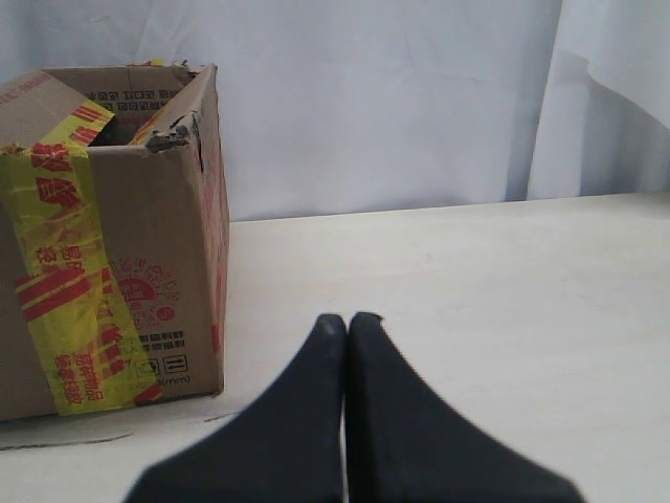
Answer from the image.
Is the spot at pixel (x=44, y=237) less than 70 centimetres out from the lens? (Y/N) Y
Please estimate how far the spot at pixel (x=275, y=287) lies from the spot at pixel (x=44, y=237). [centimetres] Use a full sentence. The direct distance between the spot at pixel (x=275, y=287) and the spot at pixel (x=44, y=237) works out to 24.5 centimetres.
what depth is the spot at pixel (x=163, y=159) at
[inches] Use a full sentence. The distance between the lens and the spot at pixel (x=163, y=159) is 11.0 inches.
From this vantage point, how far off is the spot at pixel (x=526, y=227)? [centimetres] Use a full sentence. The spot at pixel (x=526, y=227) has a depth from the camera of 61.0 centimetres.
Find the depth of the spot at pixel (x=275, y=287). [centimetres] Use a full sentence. In camera coordinates, the spot at pixel (x=275, y=287) has a depth of 50.7 centimetres.
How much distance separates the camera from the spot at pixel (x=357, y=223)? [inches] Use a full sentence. Along the camera's viewing axis, the spot at pixel (x=357, y=223) is 25.2 inches out.
